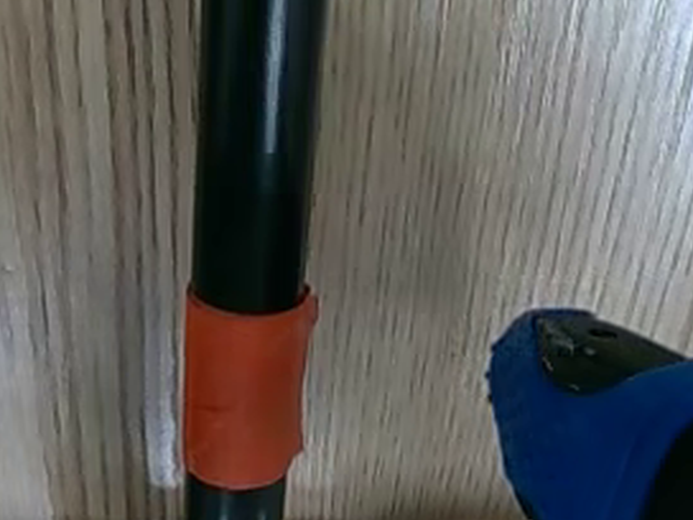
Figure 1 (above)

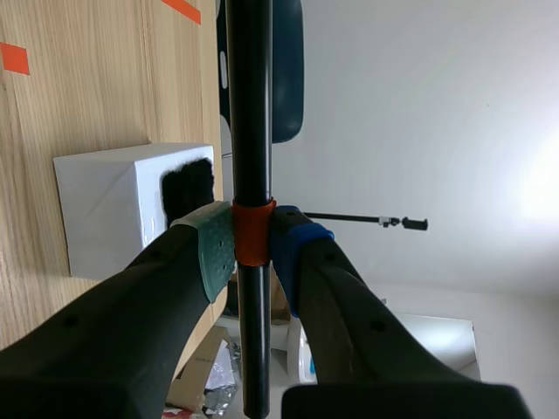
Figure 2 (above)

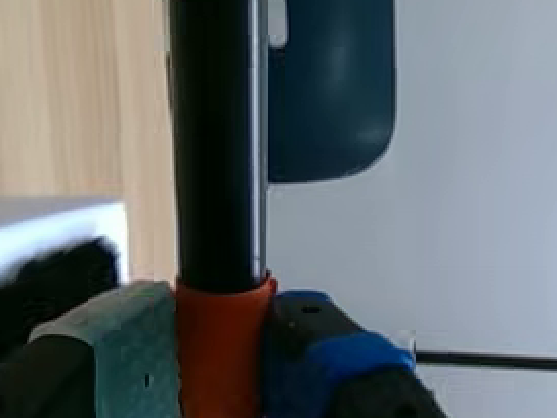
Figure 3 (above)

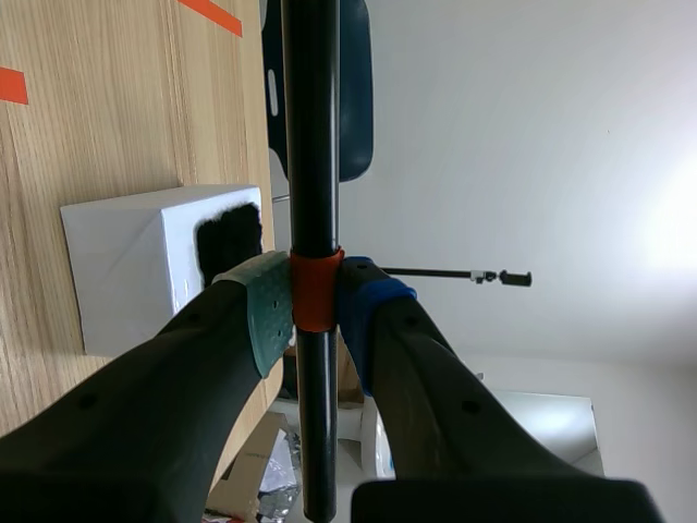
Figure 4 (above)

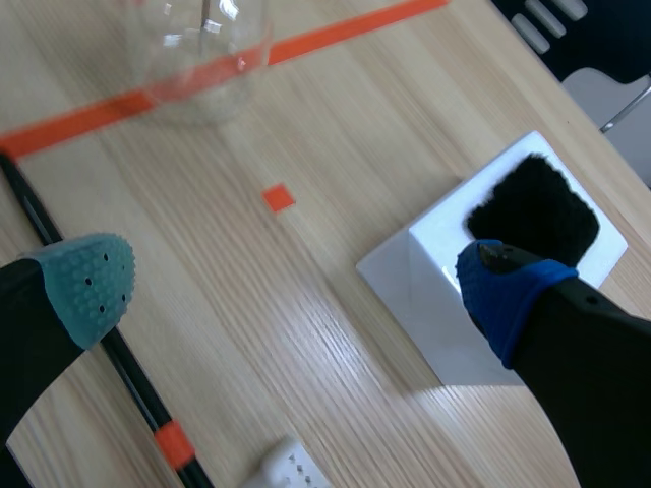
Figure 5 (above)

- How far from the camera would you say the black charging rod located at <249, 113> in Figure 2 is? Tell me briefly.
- 10.4 cm, roughly.
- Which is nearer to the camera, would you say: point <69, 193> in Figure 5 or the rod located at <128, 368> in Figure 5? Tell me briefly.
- The rod located at <128, 368> in Figure 5 is the nearer one.
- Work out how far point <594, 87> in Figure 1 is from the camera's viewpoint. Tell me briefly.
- Depth: 11.8 cm.
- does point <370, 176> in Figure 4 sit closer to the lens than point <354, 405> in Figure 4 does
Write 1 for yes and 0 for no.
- 1
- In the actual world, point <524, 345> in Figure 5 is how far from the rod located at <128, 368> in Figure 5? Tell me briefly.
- They're about 20.0 cm apart.
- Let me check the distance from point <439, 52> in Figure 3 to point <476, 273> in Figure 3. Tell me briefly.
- I'd say 45.1 cm.
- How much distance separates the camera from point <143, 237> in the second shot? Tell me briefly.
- That's 28.3 cm.
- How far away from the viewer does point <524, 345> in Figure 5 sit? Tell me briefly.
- 8.8 cm from the camera.
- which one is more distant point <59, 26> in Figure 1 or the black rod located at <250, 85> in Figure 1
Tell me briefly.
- Point <59, 26> in Figure 1 sits farther back.
